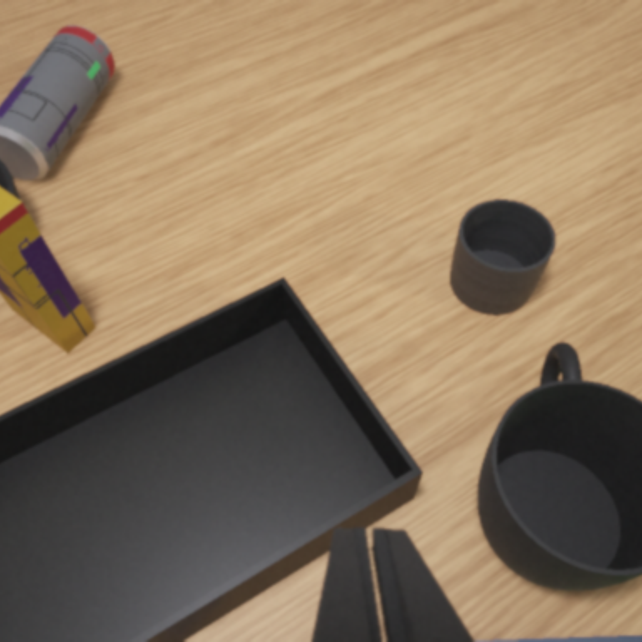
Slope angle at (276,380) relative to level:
0 degrees
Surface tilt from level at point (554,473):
0 degrees
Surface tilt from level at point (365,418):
89 degrees
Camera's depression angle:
57 degrees
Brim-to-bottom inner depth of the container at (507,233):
4.7 cm
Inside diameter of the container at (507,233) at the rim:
5.3 cm
